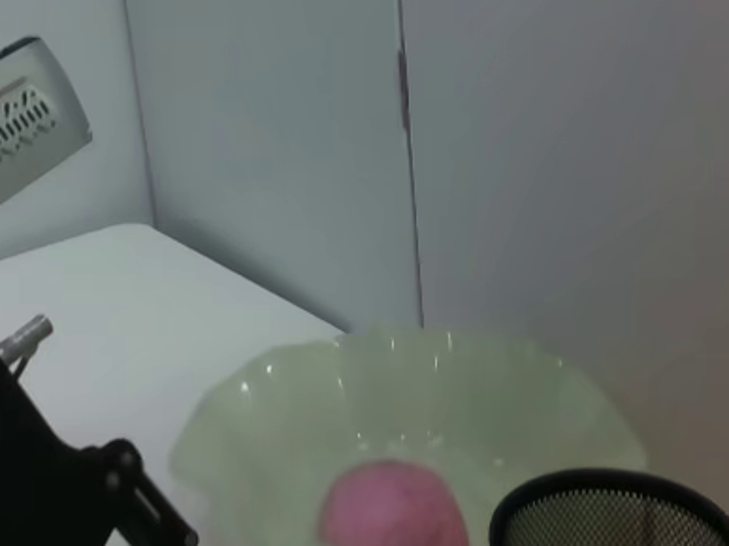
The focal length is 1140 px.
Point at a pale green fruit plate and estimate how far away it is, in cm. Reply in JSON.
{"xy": [483, 409], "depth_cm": 61.0}
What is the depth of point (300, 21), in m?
0.731
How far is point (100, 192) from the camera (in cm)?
101.5
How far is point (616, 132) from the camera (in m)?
0.518
